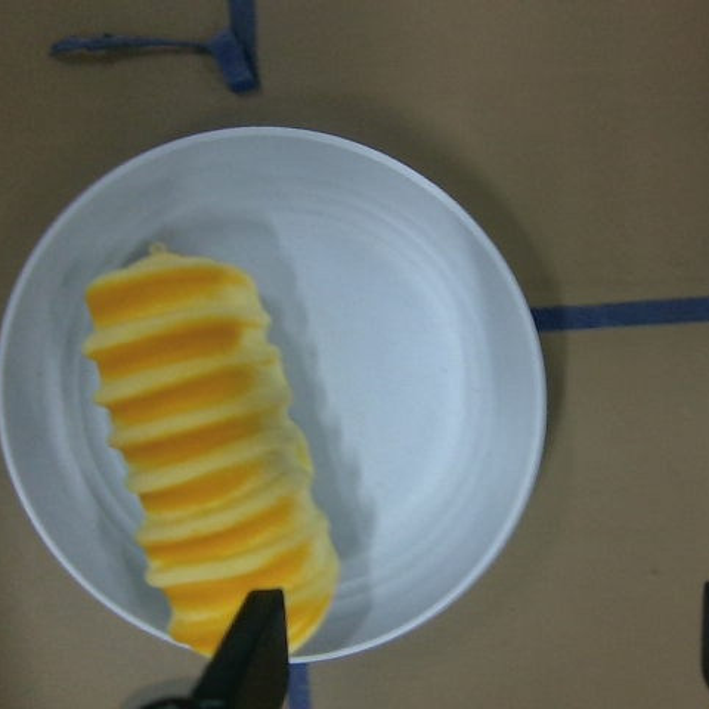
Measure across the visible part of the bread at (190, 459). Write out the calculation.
Physical span ≈ 5.8 cm
Edge pixels: (129, 477), (297, 429)
Span in the image = √((297 − 129)² + (477 − 429)²) = 175 px
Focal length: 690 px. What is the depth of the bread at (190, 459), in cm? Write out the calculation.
Depth = focal length × physical span ÷ span in the image = 690 × 5.8 ÷ 175 = 22.9 cm
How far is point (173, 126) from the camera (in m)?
0.259
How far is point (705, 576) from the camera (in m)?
0.285
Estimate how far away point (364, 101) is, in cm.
25.6
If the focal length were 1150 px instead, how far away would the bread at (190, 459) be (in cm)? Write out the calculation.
Depth = focal length × physical span ÷ span in the image = 1150 × 5.8 ÷ 175 = 38.1 cm
